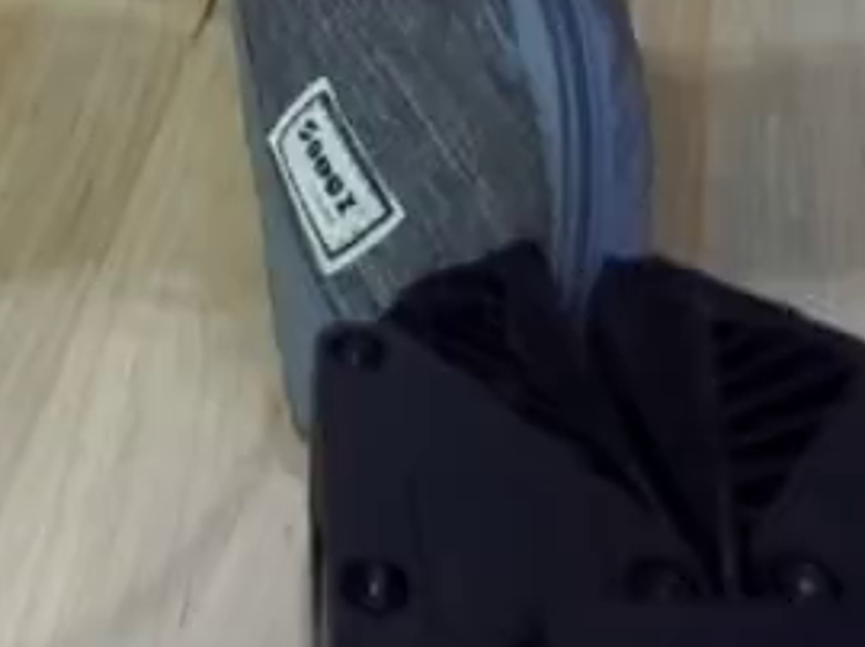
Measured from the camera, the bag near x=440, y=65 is 0.213 m away.
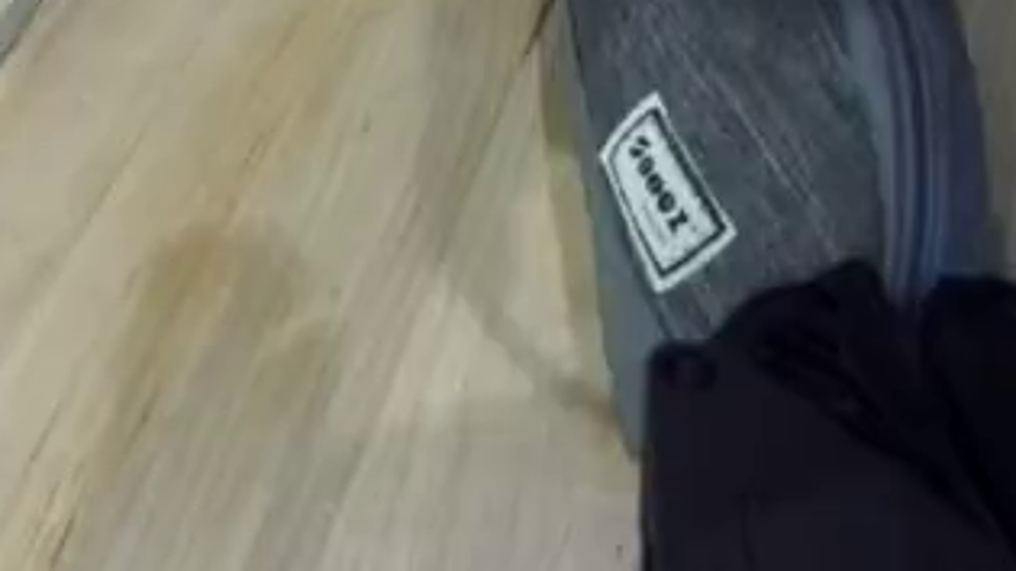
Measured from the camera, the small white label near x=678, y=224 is 0.229 m away.
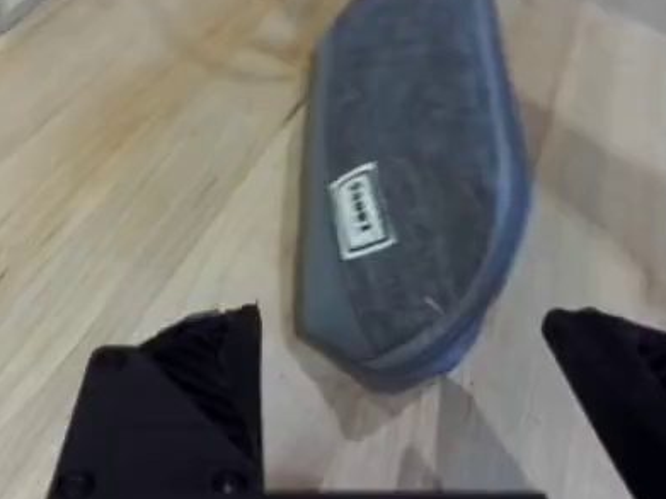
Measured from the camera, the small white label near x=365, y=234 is 0.240 m away.
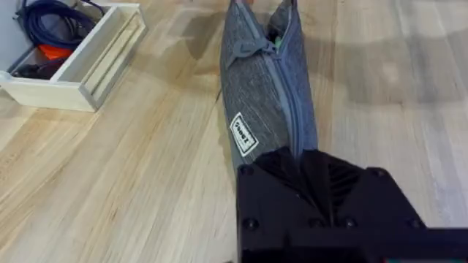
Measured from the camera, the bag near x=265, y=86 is 0.217 m away.
